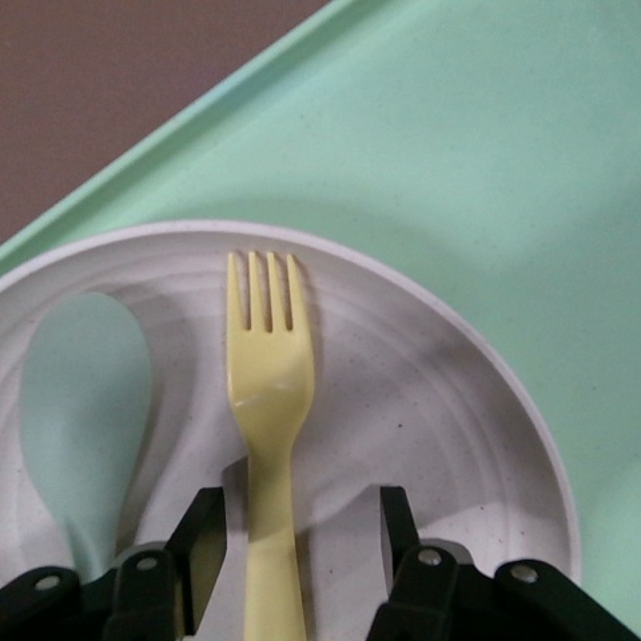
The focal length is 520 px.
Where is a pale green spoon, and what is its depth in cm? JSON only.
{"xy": [87, 361], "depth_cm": 14.0}
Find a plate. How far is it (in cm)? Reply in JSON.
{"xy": [419, 407], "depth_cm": 15.6}
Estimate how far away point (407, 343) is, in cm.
14.8
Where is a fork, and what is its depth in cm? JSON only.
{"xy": [269, 347], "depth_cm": 14.6}
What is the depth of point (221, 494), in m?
0.154
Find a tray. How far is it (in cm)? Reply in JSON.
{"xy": [548, 160], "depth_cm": 14.6}
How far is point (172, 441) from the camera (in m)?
0.160
